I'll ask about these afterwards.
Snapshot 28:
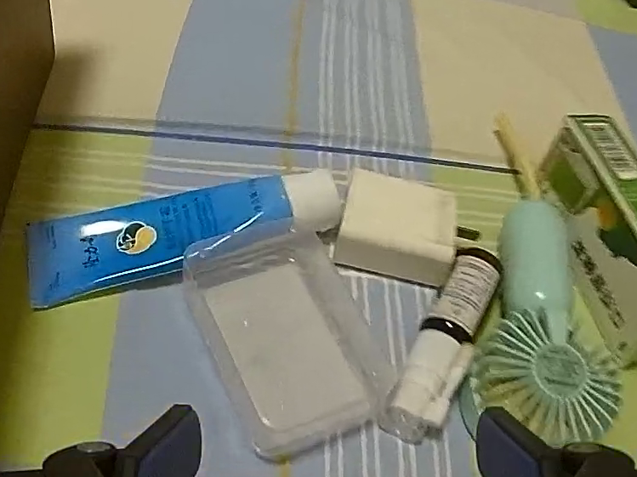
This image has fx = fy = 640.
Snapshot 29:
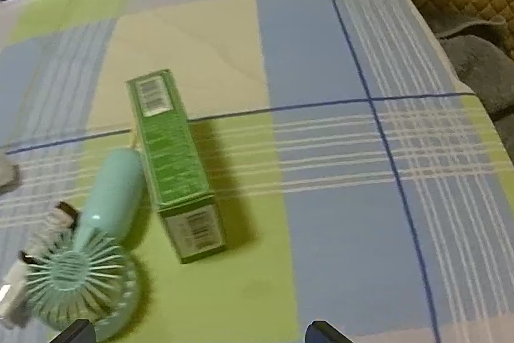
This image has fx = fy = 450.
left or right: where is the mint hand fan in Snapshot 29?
left
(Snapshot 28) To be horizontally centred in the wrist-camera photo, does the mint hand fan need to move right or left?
left
